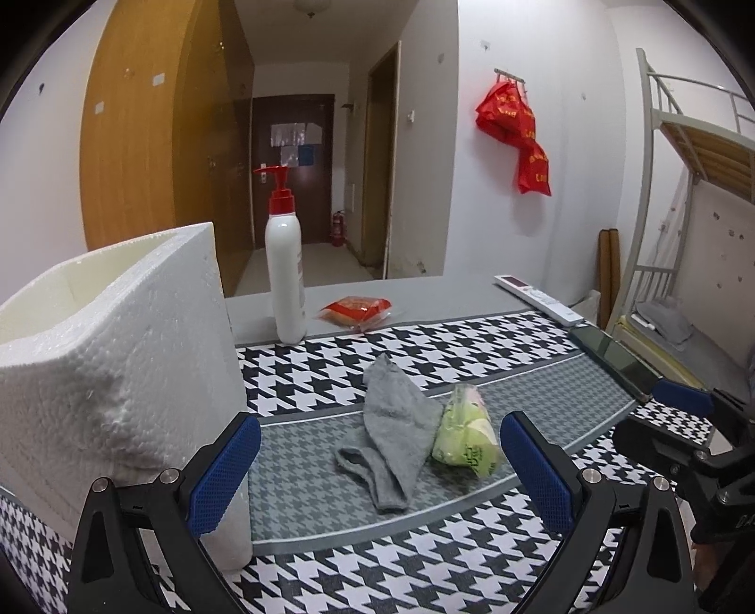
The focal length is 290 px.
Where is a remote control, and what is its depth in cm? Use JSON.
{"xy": [531, 295], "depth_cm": 45.1}
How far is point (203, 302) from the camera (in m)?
0.14
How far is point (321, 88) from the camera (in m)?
2.68
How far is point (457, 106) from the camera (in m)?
1.00
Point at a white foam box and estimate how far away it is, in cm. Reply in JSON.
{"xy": [137, 395], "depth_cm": 6.4}
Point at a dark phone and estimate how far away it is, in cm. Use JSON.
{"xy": [622, 365], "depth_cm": 28.6}
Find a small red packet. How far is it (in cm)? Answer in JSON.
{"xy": [363, 314], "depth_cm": 35.6}
